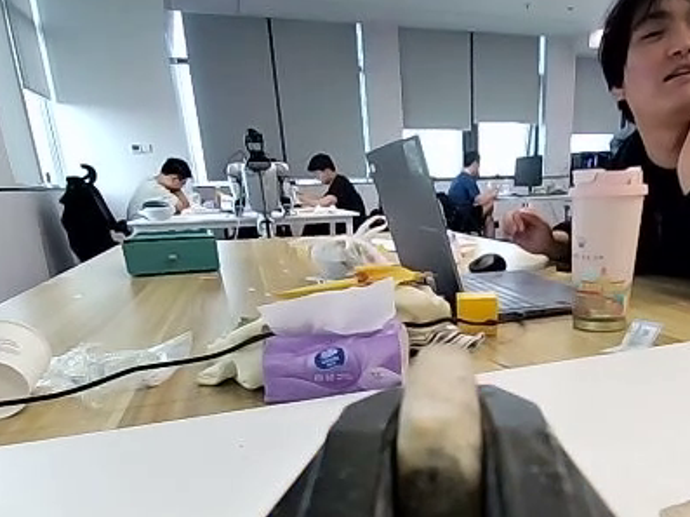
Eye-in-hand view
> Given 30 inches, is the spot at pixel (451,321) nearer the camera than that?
yes
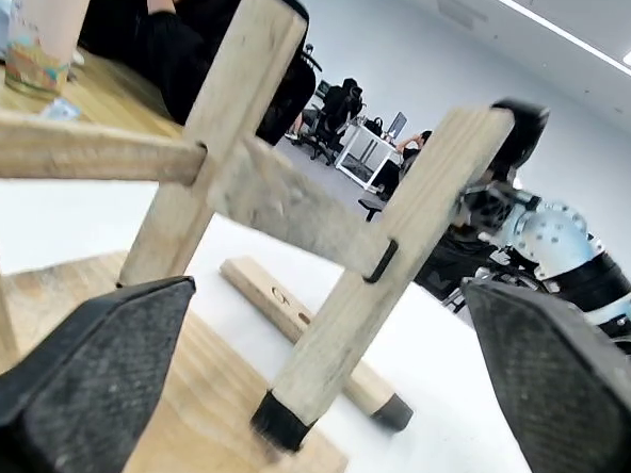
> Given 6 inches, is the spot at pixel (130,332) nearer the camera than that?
yes
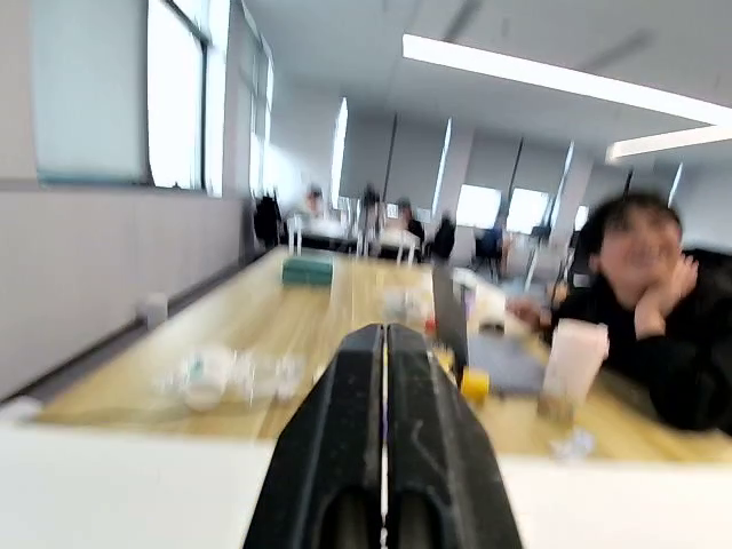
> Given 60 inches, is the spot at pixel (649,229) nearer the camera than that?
yes
